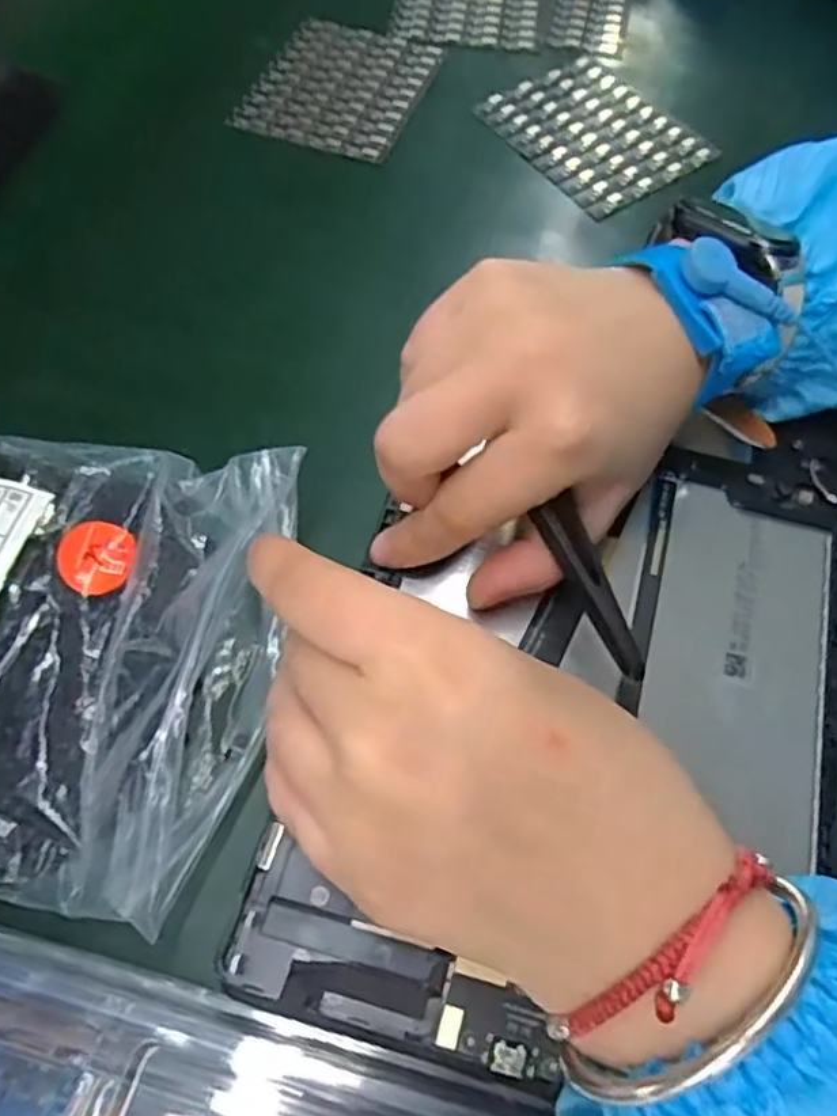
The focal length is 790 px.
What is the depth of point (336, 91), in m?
0.40
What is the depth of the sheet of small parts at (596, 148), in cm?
39.7
